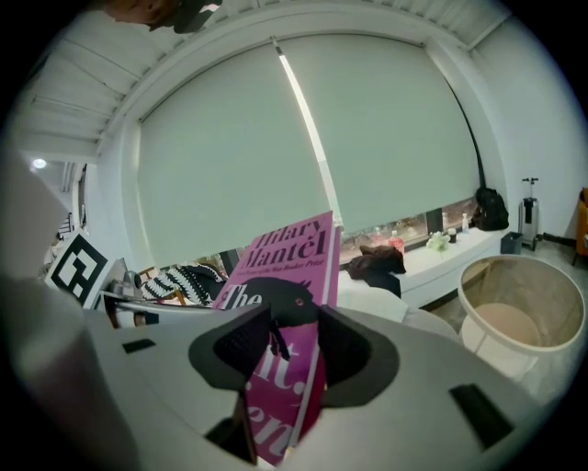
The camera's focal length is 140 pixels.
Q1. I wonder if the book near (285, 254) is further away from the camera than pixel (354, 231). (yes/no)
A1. No

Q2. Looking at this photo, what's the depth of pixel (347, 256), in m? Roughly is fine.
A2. It's about 1.03m away.

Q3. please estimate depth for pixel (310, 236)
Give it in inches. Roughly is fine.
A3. I'd estimate 6in.

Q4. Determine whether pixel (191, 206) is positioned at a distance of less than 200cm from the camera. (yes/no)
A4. Yes

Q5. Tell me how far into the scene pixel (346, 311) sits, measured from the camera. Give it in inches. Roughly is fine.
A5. Roughly 3in.

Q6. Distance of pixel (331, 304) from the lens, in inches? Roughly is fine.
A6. Approximately 4in.

